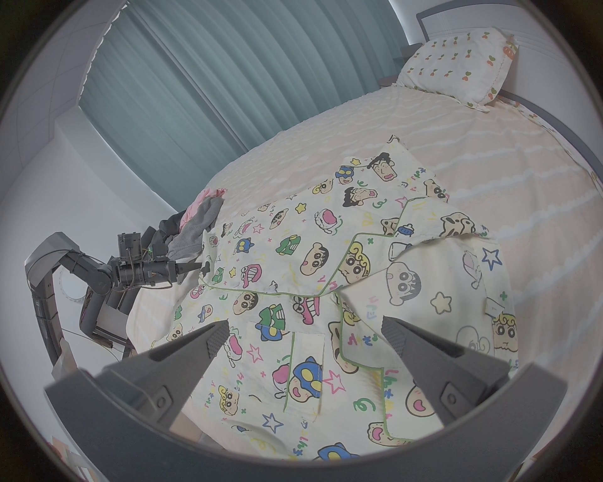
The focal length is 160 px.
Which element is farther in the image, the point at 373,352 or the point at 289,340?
the point at 289,340

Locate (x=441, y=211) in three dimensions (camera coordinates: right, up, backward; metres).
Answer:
(0.165, 0.036, -0.153)

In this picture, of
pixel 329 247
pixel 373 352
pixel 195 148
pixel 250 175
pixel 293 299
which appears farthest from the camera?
pixel 195 148

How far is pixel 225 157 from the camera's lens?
151.1cm

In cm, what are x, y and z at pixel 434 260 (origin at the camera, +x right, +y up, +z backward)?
(14.2, -2.0, -14.4)

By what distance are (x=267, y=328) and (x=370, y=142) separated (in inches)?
17.65

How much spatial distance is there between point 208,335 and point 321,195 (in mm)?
288

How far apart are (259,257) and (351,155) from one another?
0.311 meters

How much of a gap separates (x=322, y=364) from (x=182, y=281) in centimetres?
48.5

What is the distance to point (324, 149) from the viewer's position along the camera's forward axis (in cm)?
44.7

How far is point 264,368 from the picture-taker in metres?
0.168

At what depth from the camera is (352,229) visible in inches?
8.99

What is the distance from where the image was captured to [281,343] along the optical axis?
17.8cm

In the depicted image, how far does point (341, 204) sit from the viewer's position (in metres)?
0.270

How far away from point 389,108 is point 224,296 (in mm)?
776

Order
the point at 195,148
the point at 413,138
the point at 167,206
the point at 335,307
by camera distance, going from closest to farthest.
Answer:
the point at 335,307
the point at 413,138
the point at 195,148
the point at 167,206

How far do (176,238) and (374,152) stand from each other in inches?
24.55

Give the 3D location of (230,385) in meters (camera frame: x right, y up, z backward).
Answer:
(-0.099, -0.200, -0.169)

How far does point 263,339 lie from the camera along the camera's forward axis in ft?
0.626

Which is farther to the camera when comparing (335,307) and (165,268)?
(165,268)

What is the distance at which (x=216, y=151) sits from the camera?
1.449m

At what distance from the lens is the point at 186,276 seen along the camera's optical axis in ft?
1.440
